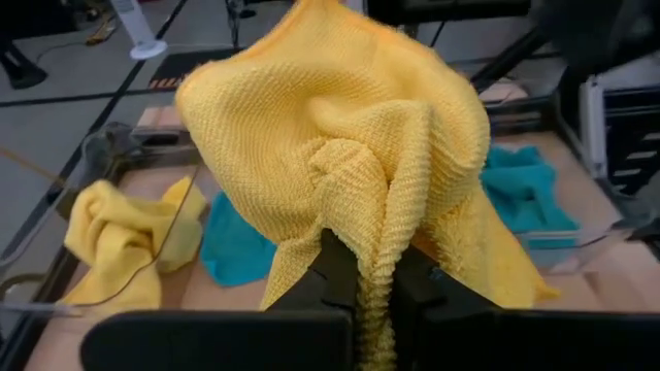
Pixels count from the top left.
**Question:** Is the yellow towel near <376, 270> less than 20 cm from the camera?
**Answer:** Yes

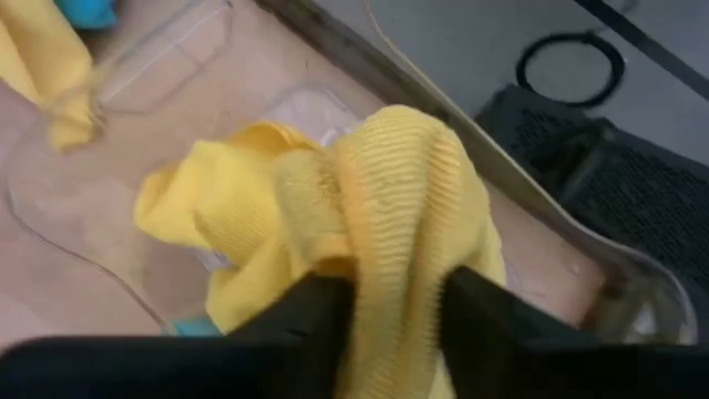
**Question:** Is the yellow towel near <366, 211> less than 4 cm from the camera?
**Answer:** No

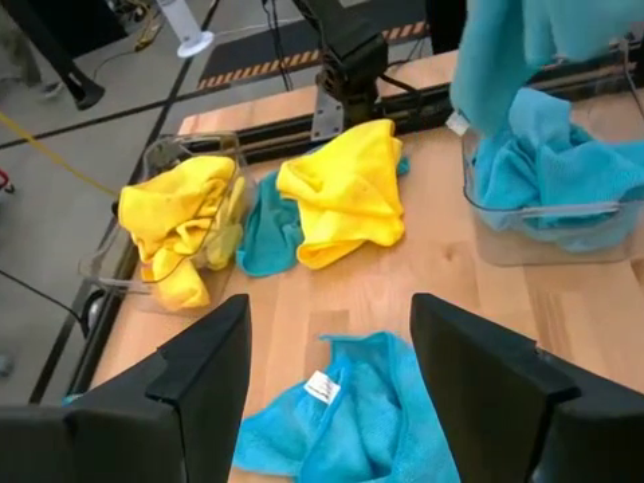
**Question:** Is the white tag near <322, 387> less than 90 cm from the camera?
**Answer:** Yes

